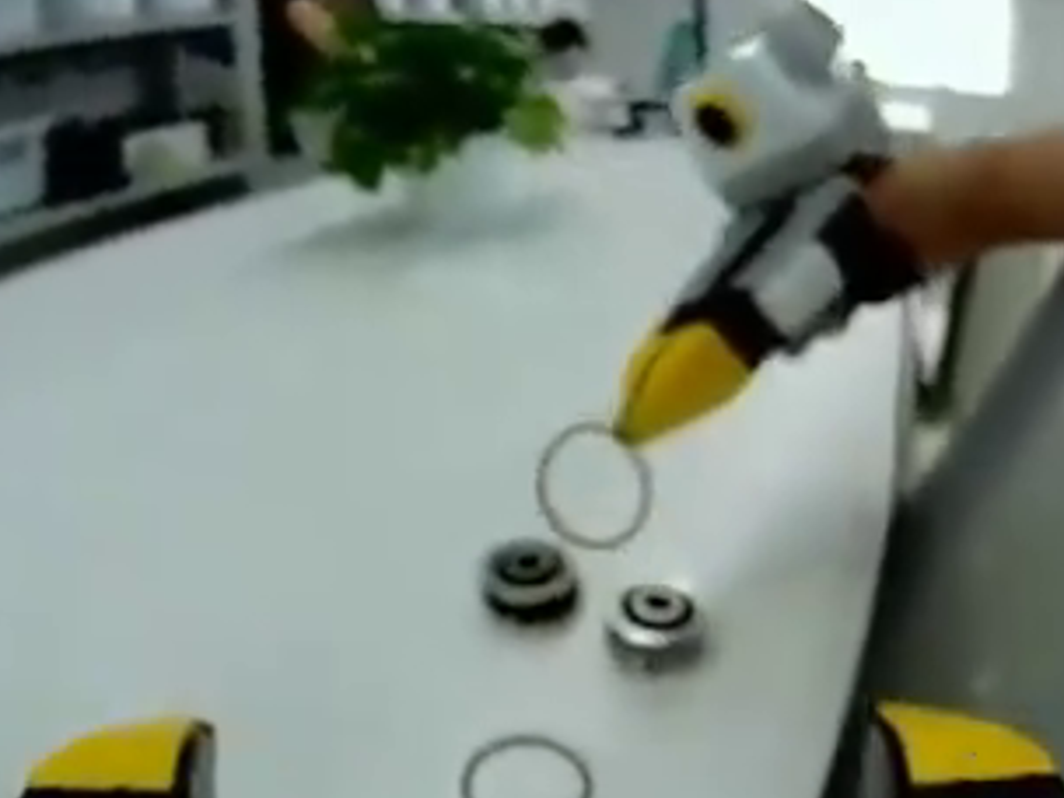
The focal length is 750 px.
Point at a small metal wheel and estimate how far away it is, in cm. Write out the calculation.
Position in the image: (526, 579)
Edge pixels: (481, 582), (575, 582)
Span in pixels = 575 - 481 = 94 px
Real span: about 4.0 cm
Distance from the camera = focal length * real span / span in pixels = 750 * 4.0 / 94 = 31.9 cm
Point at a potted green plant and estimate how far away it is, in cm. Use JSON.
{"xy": [411, 96], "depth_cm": 84.9}
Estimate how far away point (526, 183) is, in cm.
128.4
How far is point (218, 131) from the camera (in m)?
2.80
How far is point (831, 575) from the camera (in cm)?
32.2
